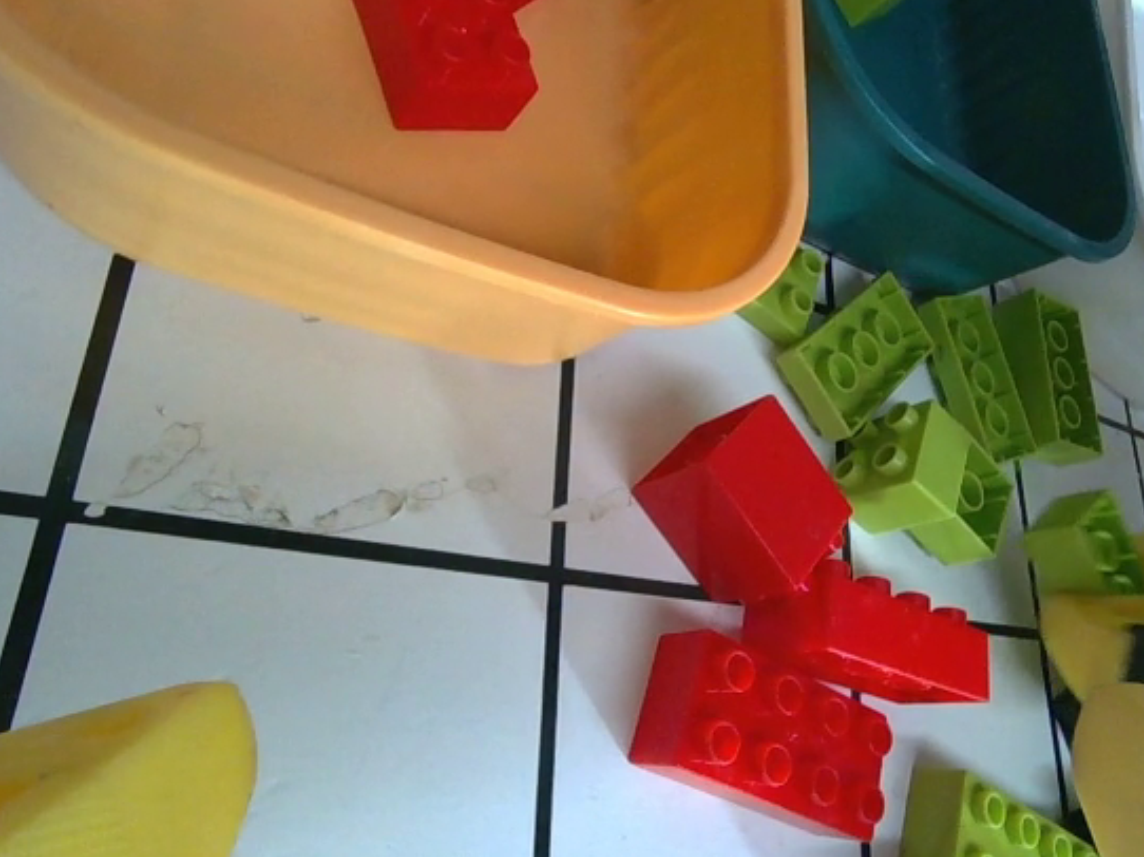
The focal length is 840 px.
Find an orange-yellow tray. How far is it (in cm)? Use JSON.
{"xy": [674, 161], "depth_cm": 22.2}
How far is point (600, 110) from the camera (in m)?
0.242
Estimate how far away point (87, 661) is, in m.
0.141
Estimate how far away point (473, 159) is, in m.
0.212
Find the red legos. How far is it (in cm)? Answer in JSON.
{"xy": [779, 720], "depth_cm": 19.8}
